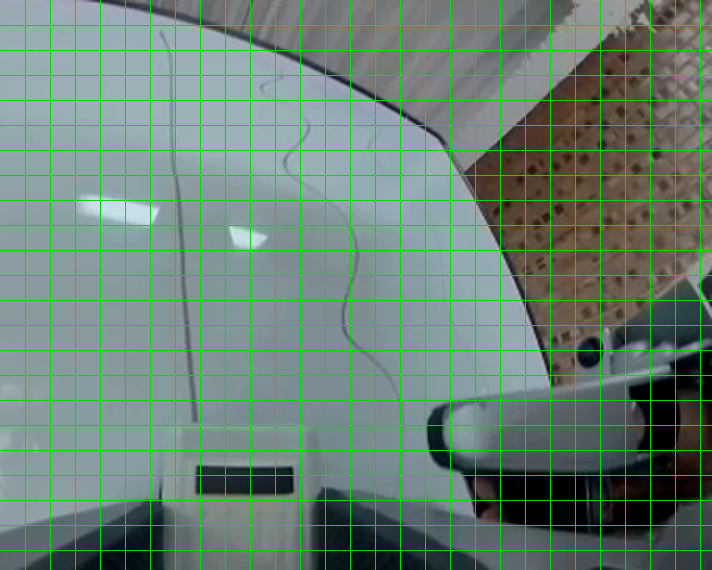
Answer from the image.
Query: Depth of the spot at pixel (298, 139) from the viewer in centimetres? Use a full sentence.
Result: The camera sees the spot at pixel (298, 139) at a depth of 31.1 cm.
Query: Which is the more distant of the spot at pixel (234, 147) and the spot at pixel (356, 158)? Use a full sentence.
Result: Between the spot at pixel (234, 147) and the spot at pixel (356, 158), the more distant from the lens is the spot at pixel (356, 158).
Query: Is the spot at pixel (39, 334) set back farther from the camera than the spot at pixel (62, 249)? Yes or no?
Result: no
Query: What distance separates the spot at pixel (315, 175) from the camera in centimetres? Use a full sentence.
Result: In camera coordinates, the spot at pixel (315, 175) has a depth of 29.7 cm.
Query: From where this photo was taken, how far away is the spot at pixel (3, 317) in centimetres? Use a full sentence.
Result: The spot at pixel (3, 317) lies at roughly 8.9 cm from the camera.
